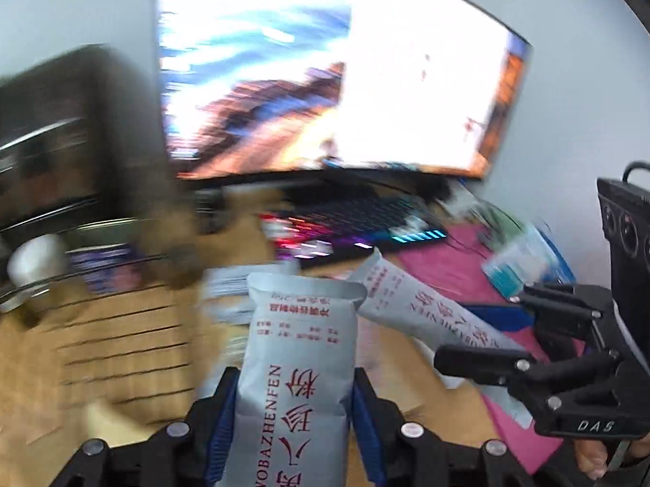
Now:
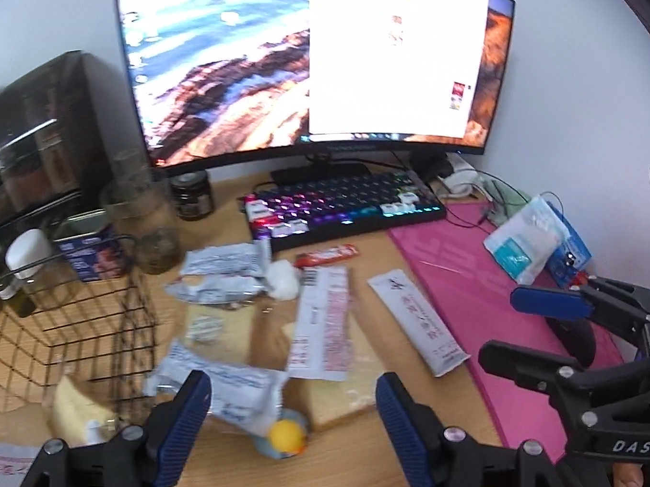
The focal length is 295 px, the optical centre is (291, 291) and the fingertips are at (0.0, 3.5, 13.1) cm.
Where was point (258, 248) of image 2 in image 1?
[284, 269]
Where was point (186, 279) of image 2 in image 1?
[223, 299]
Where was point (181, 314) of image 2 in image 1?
[213, 334]
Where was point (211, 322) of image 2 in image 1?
[245, 343]
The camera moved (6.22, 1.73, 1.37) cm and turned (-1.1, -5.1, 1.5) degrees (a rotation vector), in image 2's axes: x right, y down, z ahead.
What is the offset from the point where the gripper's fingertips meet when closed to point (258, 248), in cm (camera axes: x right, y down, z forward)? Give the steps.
In image 1: (284, 269)
Lens distortion: small
Without the rotation = (284, 269) rotated by (1.1, 5.1, -1.5) degrees = (310, 263)
Shift in x = 310 − 258 = 52 px
Pixels from centre = 310 − 291 = 19 px
Depth = (focal length × move right − pixels from centre × move ahead) / shift = (295 × 6.22 − 19 × 1.37) / 52 = (1834.9 − 26.03) / 52 = 1808.87 / 52 = 34.8 cm
Right of the camera = (x − centre x) × depth / focal length = (258 − 291) × 34.8 / 295 = -3.9 cm
Down from the camera = (y − centre y) × depth / focal length = (248 − 291) × 34.8 / 295 = -5.1 cm
From the fingertips = (right, down, depth) − fingertips = (-3.9, -5.1, 34.8) − (0.0, 3.5, 13.1) = (-3.9, -8.6, 21.7) cm
Between the fingers? no
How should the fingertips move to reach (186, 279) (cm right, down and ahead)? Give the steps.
In image 1: (223, 299)
Lens distortion: small
Without the rotation = (223, 299) rotated by (1.1, 5.1, -1.5) degrees = (250, 295)
Shift in x = 250 − 186 = 64 px
Pixels from centre = 250 − 291 = -41 px
Depth = (focal length × move right − pixels from centre × move ahead) / shift = (295 × 6.22 − (-41) × 1.37) / 64 = (1834.9 − (-56.17)) / 64 = 1891.07 / 64 = 29.5 cm
Right of the camera ≈ -10.9 cm
Down from the camera ≈ -1.3 cm
From the fingertips = (right, down, depth) − fingertips = (-10.9, -1.3, 29.5) − (0.0, 3.5, 13.1) = (-10.9, -4.8, 16.4) cm
Between the fingers? no
